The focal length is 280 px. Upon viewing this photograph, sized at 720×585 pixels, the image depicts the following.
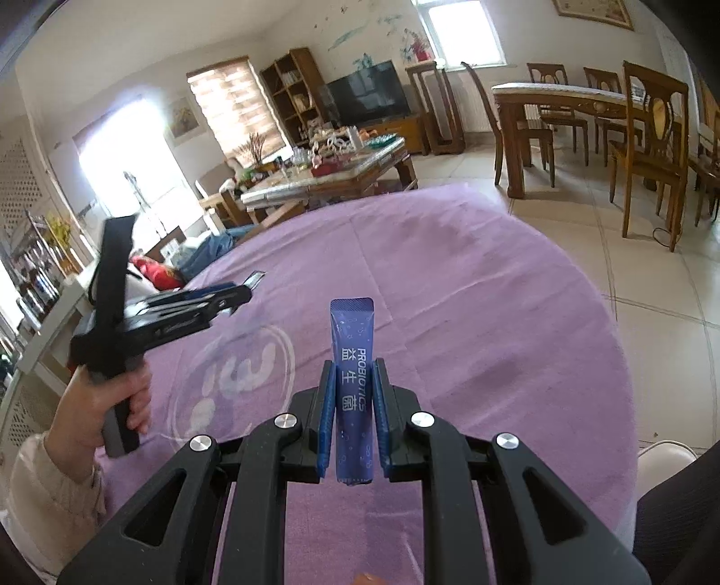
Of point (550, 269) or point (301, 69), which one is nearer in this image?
point (550, 269)

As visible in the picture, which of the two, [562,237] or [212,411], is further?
[562,237]

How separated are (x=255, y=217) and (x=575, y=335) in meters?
2.776

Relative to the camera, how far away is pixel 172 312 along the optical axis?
0.172 metres

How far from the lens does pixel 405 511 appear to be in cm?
10.7

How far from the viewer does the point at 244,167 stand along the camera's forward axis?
3322mm

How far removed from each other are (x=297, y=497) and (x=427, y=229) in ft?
0.853

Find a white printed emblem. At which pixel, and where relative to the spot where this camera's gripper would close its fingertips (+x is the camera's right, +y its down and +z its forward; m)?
[244, 369], offset (-0.099, 0.023, 0.099)

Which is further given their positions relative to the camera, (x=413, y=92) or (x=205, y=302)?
(x=413, y=92)

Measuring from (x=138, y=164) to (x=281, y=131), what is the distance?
2.259 meters

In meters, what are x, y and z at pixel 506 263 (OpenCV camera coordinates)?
(0.121, -0.031, 0.198)

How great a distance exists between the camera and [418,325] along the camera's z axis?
7.65 inches

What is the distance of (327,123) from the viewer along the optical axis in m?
3.341

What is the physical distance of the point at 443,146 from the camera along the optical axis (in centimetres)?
257.8

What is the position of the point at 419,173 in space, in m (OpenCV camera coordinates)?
(0.610, -1.214, 2.383)

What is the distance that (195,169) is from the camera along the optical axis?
2.891m

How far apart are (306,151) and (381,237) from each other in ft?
7.875

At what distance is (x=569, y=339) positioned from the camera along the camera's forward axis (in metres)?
0.131
